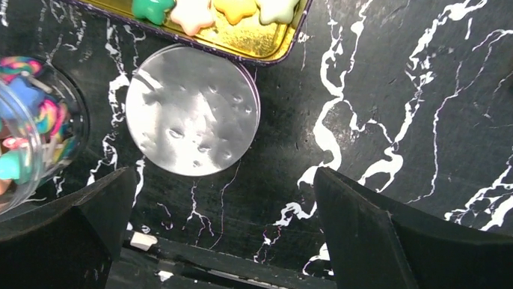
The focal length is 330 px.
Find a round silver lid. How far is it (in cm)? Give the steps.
Position in the image: (191, 105)
Edges: (128, 91), (254, 134)
Size in pixels = √((254 − 128)² + (134 − 91)²) = 133 px
True size ≈ 8.1 cm
Distance = focal length × true size ÷ size in pixels = 330 × 8.1 ÷ 133 = 20.1 cm
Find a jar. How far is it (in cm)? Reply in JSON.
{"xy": [0, 126], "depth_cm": 17.1}
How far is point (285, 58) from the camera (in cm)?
19.4
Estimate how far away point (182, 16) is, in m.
0.177
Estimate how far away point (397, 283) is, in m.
0.078
